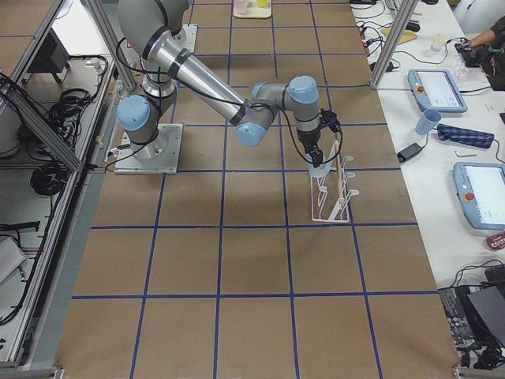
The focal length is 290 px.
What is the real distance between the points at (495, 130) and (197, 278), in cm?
148.8
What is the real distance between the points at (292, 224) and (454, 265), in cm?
60.7
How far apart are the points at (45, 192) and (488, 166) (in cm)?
242.7
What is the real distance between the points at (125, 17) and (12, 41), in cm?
136.8
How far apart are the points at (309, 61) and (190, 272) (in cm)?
118.3
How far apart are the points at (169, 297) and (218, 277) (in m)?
0.169
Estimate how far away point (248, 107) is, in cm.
77.5
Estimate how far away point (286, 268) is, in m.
0.986
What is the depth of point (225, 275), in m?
0.976
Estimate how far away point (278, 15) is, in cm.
170.6
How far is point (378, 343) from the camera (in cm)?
87.3
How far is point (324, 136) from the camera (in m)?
1.262
